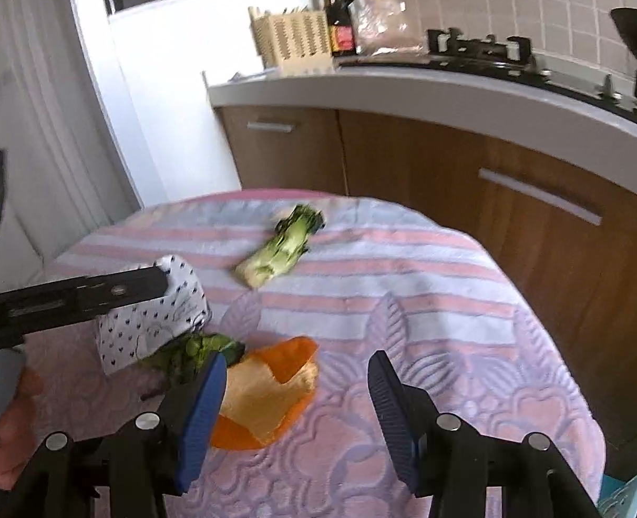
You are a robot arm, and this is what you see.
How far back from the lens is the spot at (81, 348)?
0.21m.
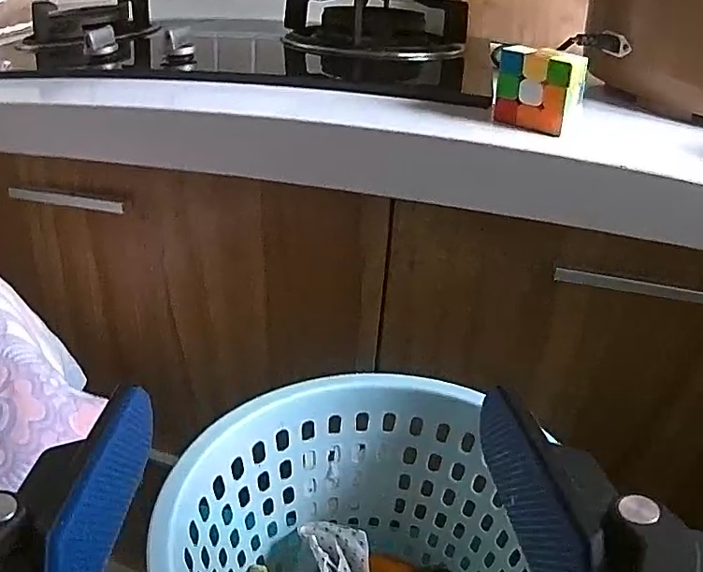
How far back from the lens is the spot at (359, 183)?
0.40m.
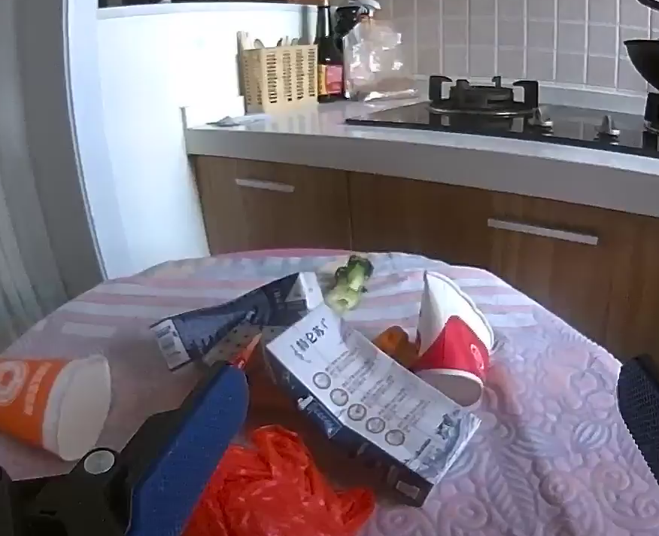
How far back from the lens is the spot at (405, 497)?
0.25m.
